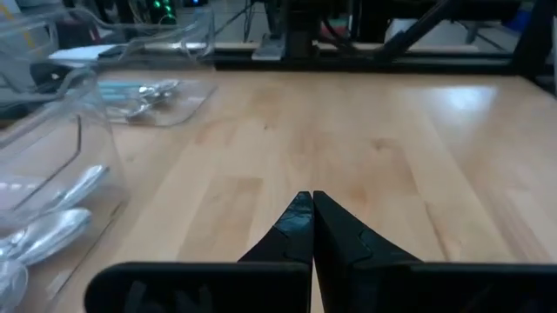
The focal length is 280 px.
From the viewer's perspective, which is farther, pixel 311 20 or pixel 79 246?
pixel 311 20

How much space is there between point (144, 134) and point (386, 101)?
322mm

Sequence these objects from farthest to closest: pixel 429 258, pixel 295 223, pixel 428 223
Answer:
pixel 428 223 > pixel 429 258 > pixel 295 223

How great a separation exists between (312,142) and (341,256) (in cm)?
25.4

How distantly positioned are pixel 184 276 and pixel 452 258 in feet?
0.695

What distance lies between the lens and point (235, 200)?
242 mm

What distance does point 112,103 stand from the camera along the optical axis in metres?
0.393

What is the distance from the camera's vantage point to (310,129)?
0.337 meters

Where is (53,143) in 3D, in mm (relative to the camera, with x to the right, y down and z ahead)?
(-258, -17, 316)

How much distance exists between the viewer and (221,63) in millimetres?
504

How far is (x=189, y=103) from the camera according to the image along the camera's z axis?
397mm

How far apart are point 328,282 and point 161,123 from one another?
1.085 feet

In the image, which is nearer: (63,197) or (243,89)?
(63,197)

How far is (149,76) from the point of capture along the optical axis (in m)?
0.485

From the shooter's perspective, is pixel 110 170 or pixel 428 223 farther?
pixel 110 170

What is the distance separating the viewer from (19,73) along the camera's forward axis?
40.4 cm

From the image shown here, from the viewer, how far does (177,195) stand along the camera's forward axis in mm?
248

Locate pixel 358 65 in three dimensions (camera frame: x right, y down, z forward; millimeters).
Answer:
(133, -160, 481)

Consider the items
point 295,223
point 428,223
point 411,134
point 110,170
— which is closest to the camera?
point 295,223

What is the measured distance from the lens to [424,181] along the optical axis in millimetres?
258

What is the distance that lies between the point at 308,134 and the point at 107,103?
0.947 feet

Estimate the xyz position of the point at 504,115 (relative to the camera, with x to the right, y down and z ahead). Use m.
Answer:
(0.287, -0.056, 0.358)

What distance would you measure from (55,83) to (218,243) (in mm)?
417
